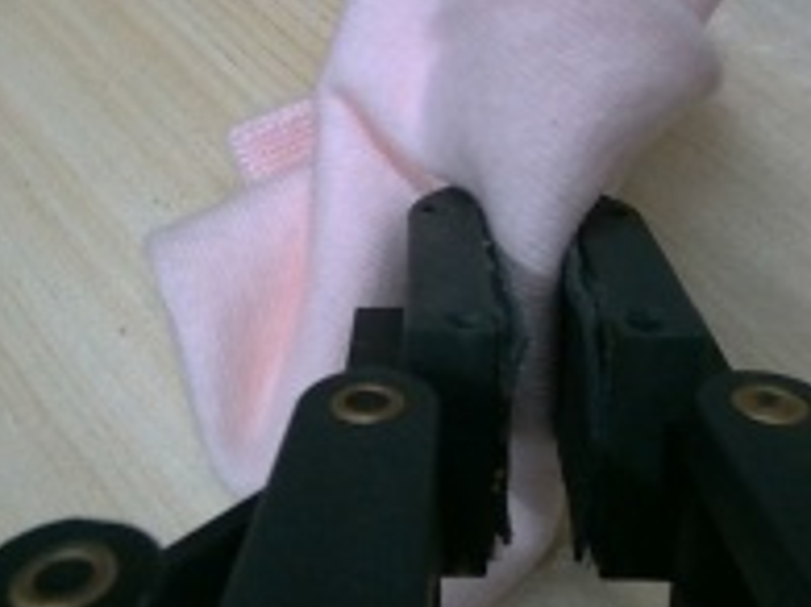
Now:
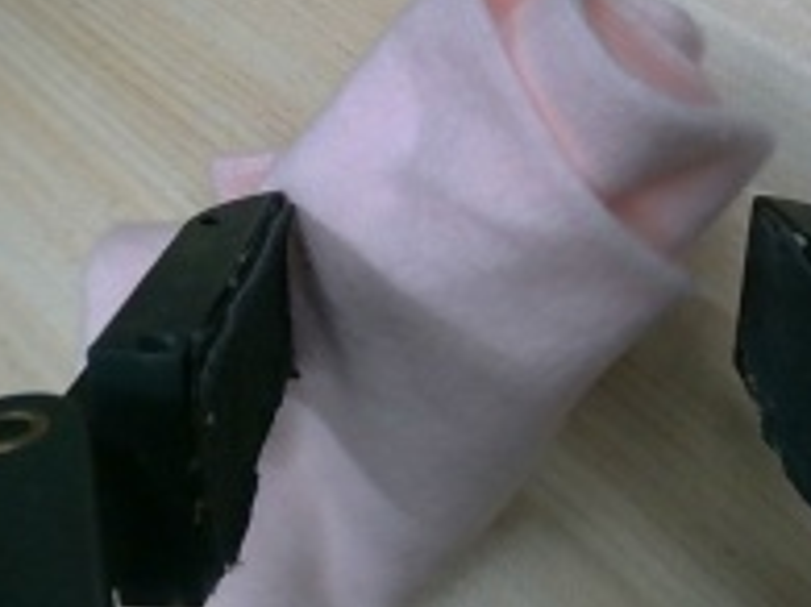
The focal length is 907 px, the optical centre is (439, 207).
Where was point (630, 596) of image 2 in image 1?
hidden
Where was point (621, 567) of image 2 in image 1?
hidden
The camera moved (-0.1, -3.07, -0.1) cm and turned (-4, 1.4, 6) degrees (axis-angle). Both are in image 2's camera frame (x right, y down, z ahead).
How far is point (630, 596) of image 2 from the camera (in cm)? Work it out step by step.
Same point in image 1: hidden, so can't triangulate
Depth ≈ 12.0 cm
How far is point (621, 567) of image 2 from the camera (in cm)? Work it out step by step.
Same point in image 1: hidden, so can't triangulate
Depth ≈ 12.1 cm
